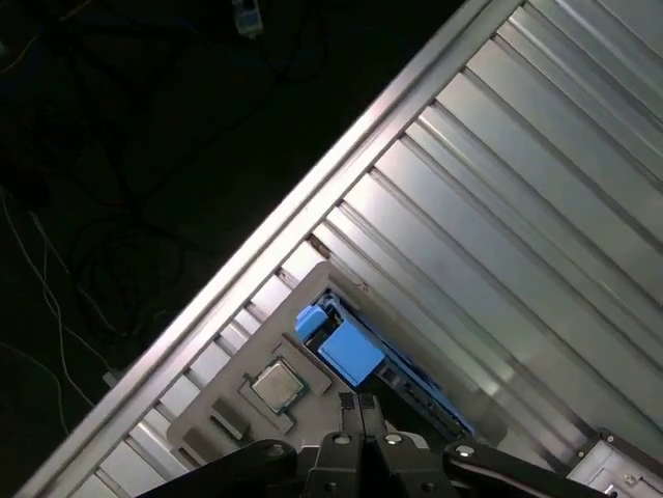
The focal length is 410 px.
### How much distance separates the camera from the surface at (458, 166)? In m, please. Number only.
0.354

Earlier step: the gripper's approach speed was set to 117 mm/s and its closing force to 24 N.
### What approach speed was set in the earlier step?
117 mm/s

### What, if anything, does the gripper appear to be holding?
Nothing visible

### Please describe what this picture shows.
A black gripper is positioned over a ribbed metal surface bearing a grey plate with a blue and black component and a square chip-like part, beside a dark area containing loose cables.

### Is the ribbed aluminium table seen at (497, 208) more in the foreground than the spot seen at (357, 356)? Write 1 for yes and 0 for no.
0

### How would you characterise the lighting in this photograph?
The lighting is uneven, with the metal surface brightly lit and the upper-left area almost black.

